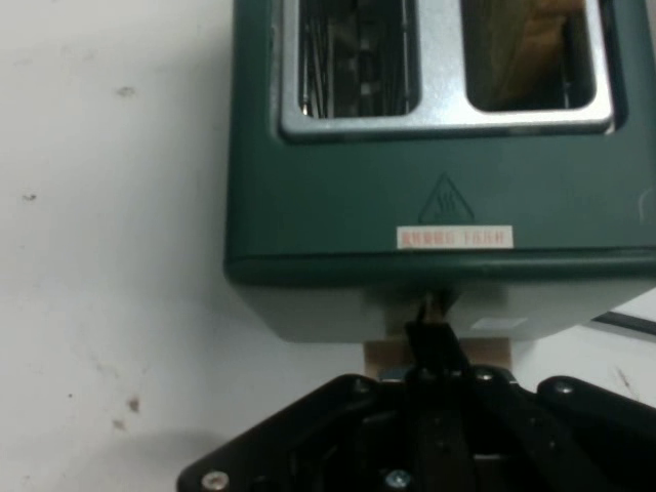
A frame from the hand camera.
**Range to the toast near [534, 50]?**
186 mm from the camera.

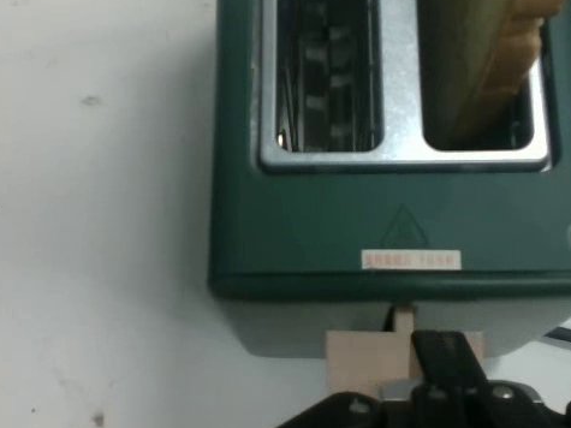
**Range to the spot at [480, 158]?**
229 mm from the camera.

